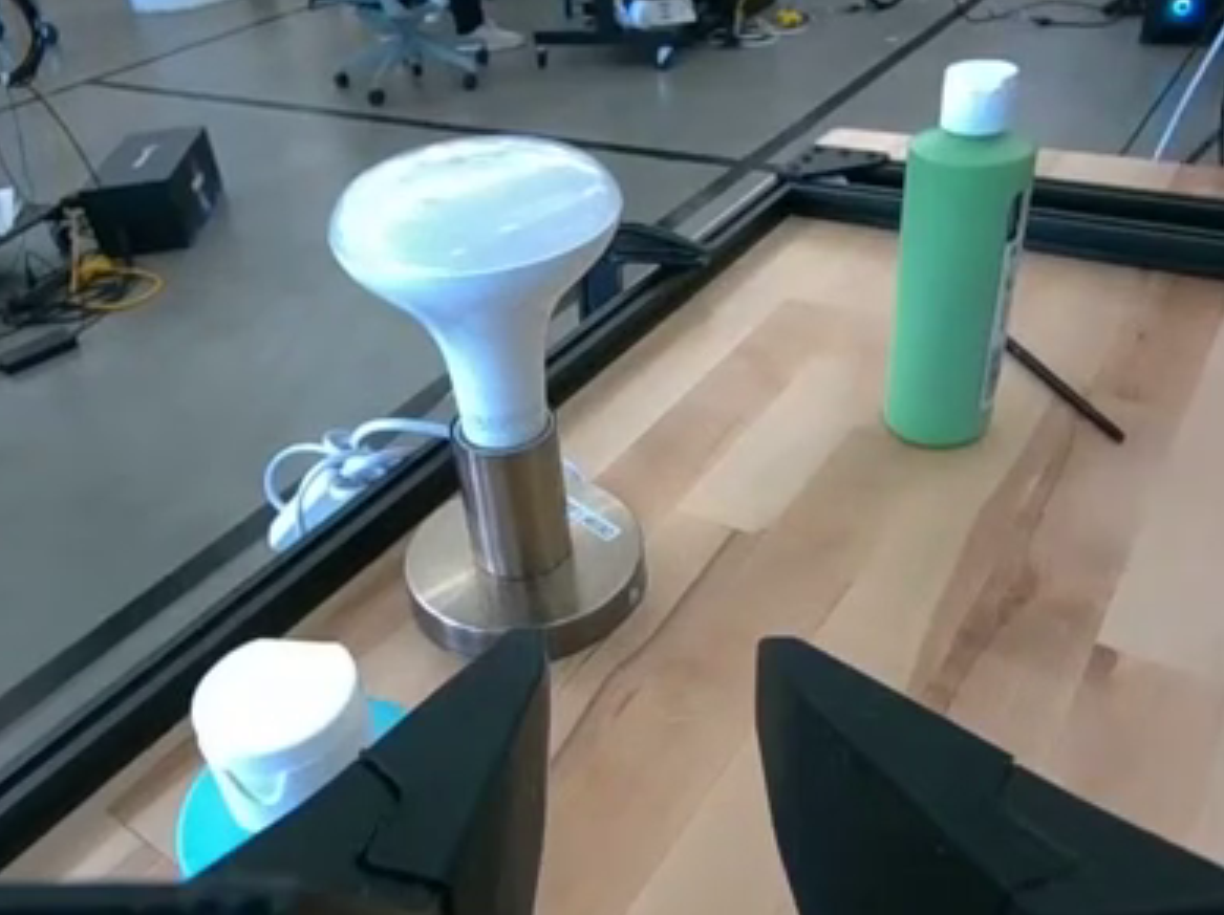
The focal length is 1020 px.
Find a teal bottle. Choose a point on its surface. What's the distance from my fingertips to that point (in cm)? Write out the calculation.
Where the fingertips would meet: pixel (654, 674), depth ≈ 11.0 cm
Teal bottle: pixel (958, 293), depth ≈ 42.6 cm
Forward = object depth - fingertip depth = 42.6 - 11.0 = 31.6 cm
Right of the fingertips ≈ 15.7 cm
Down from the fingertips ≈ -10.4 cm
Distance = √(forward² + right² + down²) = √(31.6² + 15.7² + (-10.4)²) = 36.8 cm
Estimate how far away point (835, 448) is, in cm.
47.9
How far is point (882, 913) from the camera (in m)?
0.07
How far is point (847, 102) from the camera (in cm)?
332.7
